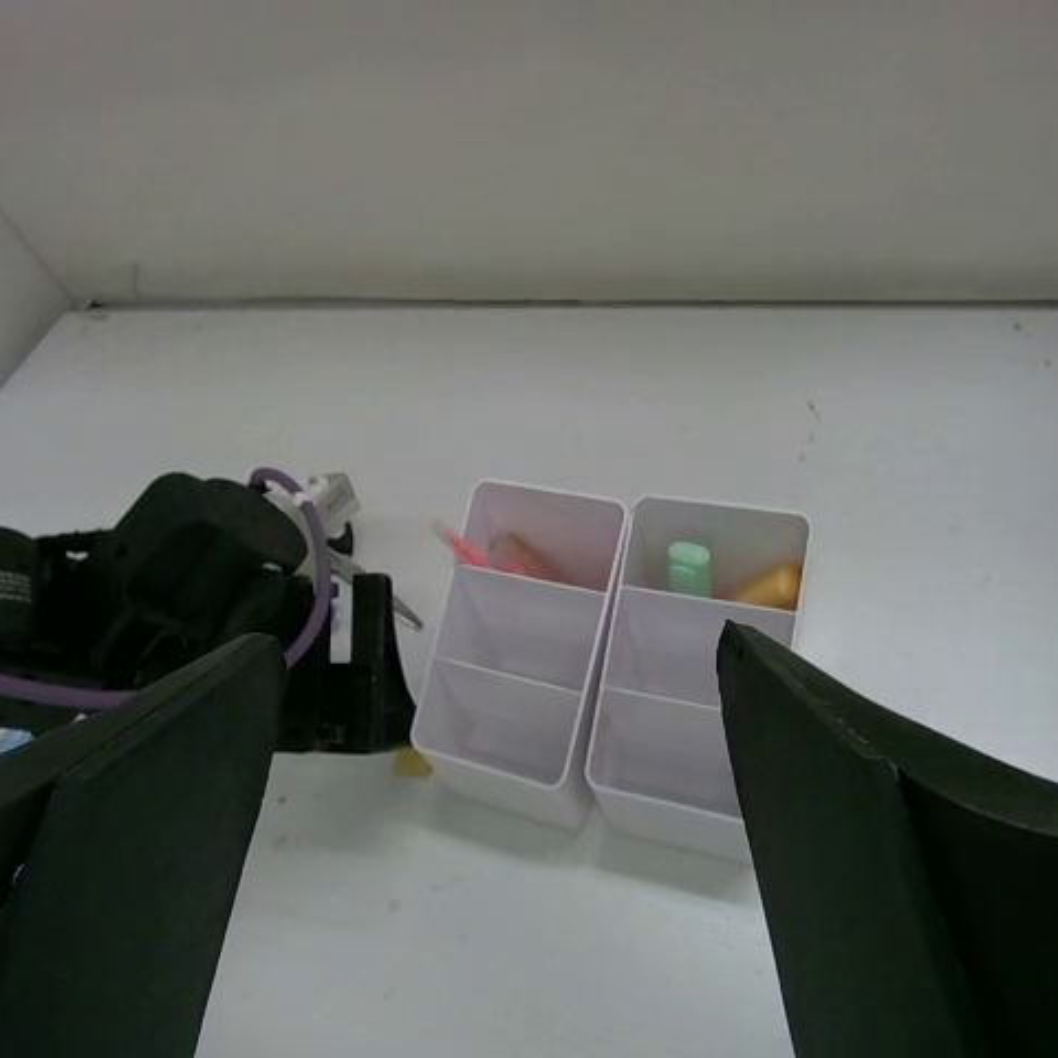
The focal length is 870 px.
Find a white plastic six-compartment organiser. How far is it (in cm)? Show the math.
Pixel: (571, 695)
Edges: (573, 826), (644, 499)
Apparent size = sqrt((644 - 573)^2 + (826 - 499)^2) = 335 px
Physical size ≈ 19.1 cm
Depth = focal length * physical size / apparent size = 870 * 19.1 / 335 = 49.6 cm
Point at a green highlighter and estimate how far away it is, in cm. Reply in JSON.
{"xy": [688, 560], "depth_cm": 46.5}
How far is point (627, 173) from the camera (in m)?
0.71
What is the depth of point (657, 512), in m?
0.48
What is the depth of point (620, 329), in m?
0.78
